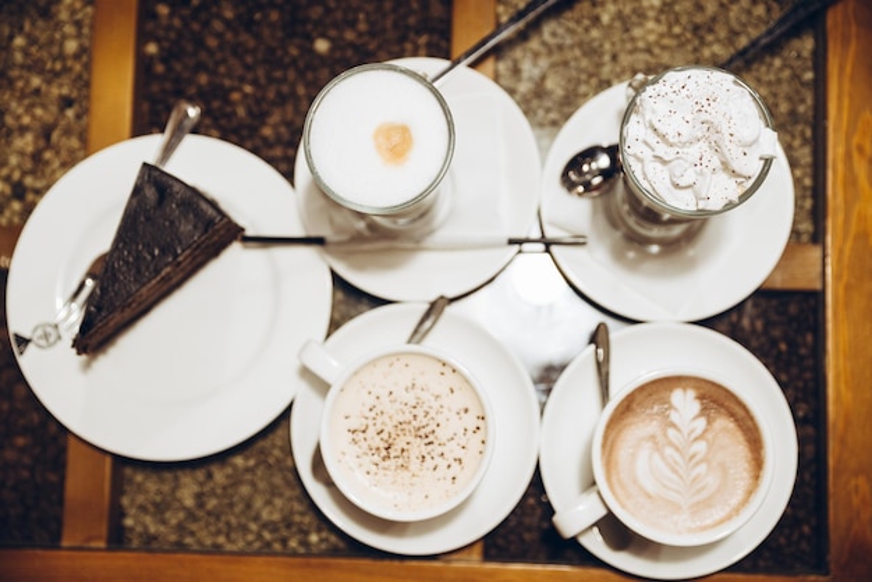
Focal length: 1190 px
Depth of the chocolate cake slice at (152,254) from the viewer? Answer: about 70.3 centimeters
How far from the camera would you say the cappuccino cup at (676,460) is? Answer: about 66.3 centimeters
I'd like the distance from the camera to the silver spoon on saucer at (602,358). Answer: about 68.3 centimeters
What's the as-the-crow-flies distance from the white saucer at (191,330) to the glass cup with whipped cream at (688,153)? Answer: about 30.7 centimeters
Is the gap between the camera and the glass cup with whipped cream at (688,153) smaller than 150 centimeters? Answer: yes
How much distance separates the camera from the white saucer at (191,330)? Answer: about 71.0 centimeters
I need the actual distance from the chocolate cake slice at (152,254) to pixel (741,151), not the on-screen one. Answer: about 34.2 centimeters
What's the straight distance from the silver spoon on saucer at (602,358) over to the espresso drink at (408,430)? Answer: about 11.9 centimeters
